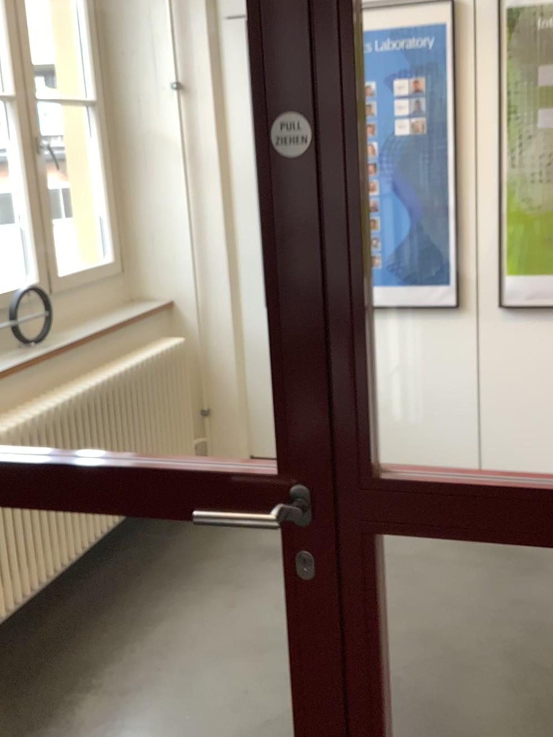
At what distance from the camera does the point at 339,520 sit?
1378 mm

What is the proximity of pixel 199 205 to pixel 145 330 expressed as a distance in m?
0.64

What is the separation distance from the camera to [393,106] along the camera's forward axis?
3.80 m

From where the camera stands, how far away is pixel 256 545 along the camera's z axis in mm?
3681

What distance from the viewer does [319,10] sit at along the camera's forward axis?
1187mm

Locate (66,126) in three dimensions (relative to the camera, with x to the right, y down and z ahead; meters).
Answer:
(-1.00, -1.15, 4.25)

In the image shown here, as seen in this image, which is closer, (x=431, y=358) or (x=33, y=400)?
(x=33, y=400)

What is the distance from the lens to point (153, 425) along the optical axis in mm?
3899

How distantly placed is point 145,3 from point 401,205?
4.93ft

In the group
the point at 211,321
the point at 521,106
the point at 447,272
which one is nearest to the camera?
the point at 521,106

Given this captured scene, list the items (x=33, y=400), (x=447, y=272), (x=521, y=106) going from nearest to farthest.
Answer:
(x=33, y=400) → (x=521, y=106) → (x=447, y=272)

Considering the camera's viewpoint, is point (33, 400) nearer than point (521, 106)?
Yes

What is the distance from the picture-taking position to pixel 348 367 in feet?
4.41

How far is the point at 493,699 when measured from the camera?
256 centimetres

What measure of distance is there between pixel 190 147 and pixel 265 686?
2481mm

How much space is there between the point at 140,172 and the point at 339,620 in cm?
320

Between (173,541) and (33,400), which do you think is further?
(173,541)

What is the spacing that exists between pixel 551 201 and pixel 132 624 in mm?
2341

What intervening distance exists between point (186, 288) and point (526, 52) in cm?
188

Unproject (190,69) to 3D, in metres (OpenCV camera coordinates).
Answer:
(-0.39, -1.37, 4.03)

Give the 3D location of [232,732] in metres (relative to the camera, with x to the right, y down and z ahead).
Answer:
(-0.12, 1.01, 2.52)

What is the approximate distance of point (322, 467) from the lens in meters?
1.36

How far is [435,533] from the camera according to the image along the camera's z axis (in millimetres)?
1337
